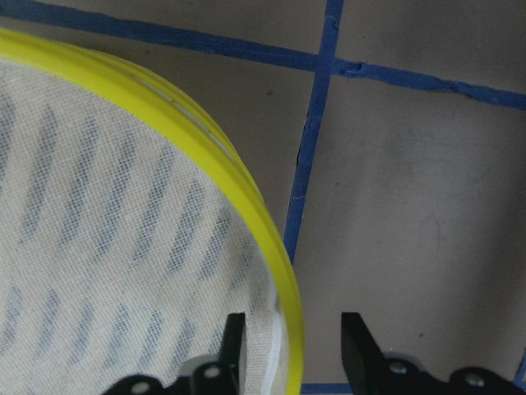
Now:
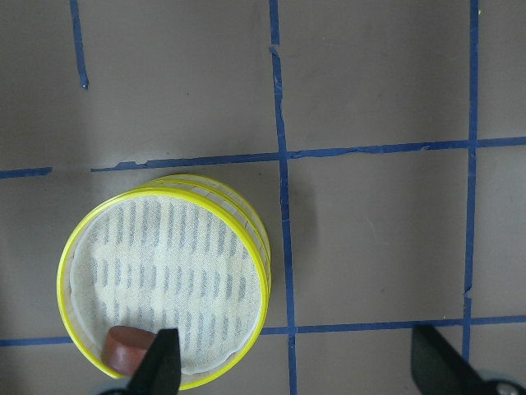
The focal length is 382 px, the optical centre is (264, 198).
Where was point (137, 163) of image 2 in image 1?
out of view
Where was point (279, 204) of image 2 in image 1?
[293, 164]
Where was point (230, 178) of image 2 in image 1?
[205, 87]
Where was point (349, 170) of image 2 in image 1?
[434, 124]
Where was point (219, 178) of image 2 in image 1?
[179, 84]
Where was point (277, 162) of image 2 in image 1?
[310, 75]
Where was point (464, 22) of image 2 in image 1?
out of view
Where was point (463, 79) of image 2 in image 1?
out of view
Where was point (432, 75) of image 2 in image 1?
out of view
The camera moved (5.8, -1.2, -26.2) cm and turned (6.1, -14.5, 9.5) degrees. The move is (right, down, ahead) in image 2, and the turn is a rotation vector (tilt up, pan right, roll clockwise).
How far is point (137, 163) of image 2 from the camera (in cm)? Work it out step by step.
Match in image 1: out of view, so can't triangulate
Depth: about 48.9 cm
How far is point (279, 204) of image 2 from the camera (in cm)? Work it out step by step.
Match in image 1: (293, 164)
Lens distortion: small
Without the rotation = (293, 164) rotated by (-6.1, 14.5, -9.5) degrees = (391, 191)
Shift in x = 391 - 279 = 112 px
Pixels from centre = 391 - 264 = 127 px
Depth = (focal length * move right - pixels from centre * move ahead) / shift = (382 * 5.8 - 127 * (-26.2)) / 112 = (2215.6 - (-3327.4)) / 112 = 5543 / 112 = 49.5 cm
